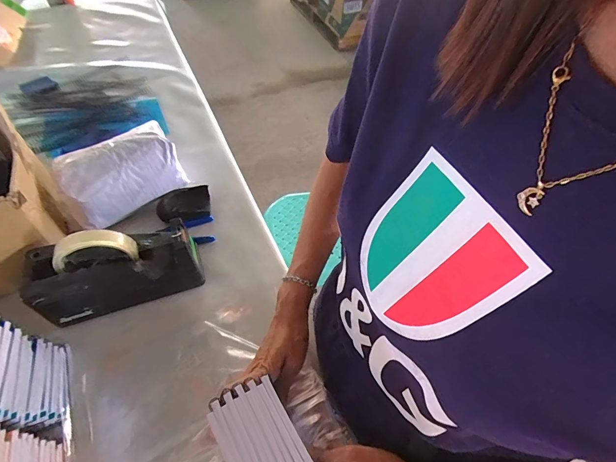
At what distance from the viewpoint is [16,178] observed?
44.5 centimetres

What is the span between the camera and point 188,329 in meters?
0.480

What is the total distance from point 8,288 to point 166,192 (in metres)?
0.251

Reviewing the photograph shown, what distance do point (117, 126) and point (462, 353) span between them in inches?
29.50

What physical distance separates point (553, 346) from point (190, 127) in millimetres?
725

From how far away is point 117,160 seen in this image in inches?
20.65

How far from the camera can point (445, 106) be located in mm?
191

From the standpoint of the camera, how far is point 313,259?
43.2cm

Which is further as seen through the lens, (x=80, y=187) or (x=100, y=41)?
(x=100, y=41)

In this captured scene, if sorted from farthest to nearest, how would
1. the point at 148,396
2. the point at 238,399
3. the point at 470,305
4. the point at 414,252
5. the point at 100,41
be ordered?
the point at 100,41 > the point at 148,396 > the point at 238,399 > the point at 414,252 > the point at 470,305

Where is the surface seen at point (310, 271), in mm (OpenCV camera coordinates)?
(4, 50, 431)

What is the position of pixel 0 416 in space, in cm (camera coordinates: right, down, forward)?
(-28.9, 17.5, 32.8)

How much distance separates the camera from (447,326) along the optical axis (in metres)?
0.217

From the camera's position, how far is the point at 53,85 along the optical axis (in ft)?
2.529

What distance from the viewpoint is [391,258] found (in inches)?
10.07

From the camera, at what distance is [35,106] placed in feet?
2.371

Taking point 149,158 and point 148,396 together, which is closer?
point 148,396

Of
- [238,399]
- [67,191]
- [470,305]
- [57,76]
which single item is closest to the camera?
[470,305]

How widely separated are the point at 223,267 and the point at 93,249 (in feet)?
0.581

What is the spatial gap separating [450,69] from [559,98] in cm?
5.3

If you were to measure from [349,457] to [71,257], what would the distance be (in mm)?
387

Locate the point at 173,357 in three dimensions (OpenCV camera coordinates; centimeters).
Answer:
(-17.5, 16.6, 45.7)
